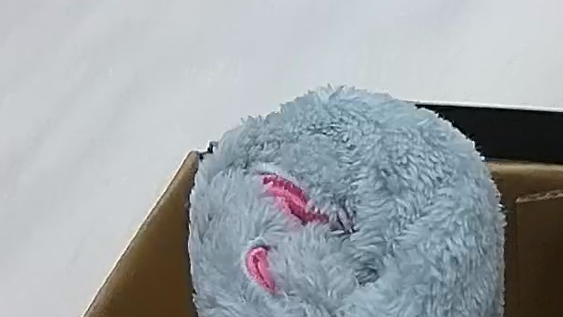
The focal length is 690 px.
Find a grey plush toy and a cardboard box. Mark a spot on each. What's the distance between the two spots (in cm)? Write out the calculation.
Grey plush toy: pixel (347, 219), depth ≈ 11.8 cm
Cardboard box: pixel (557, 227), depth ≈ 21.2 cm
Gap in the image plane ≈ 7.0 cm
Depth gap = 21.2 - 11.8 = 9.4 cm
Distance = √(gap in the image plane² + depth gap²) = √(7.0² + 9.4²) = 11.7 cm
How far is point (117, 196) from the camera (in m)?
0.423
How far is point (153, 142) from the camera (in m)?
0.455
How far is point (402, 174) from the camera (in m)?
0.121
